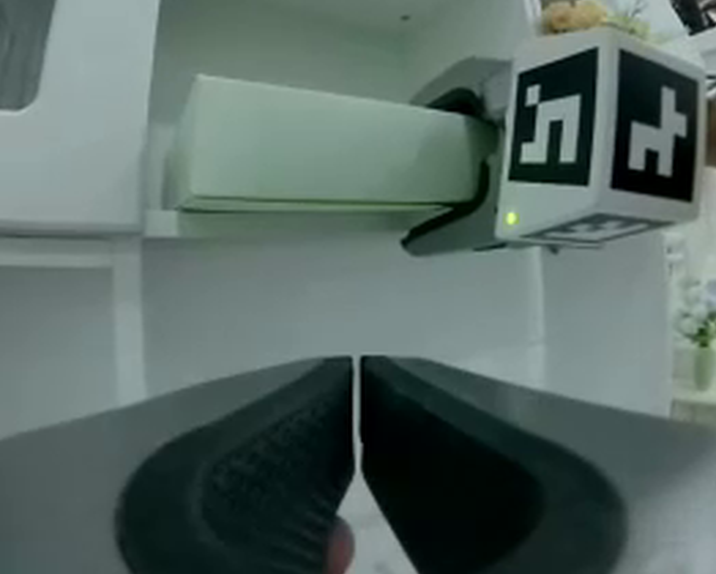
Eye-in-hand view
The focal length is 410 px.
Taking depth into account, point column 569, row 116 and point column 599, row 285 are 0.643 m apart.
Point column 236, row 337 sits 0.494 m from the camera.
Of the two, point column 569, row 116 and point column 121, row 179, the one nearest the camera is point column 569, row 116.
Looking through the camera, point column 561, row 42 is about 0.134 m away.
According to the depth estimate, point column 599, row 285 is 0.678 m from the camera.
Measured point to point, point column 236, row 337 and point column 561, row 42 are 0.453 m apart.
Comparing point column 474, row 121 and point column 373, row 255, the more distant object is point column 373, row 255.
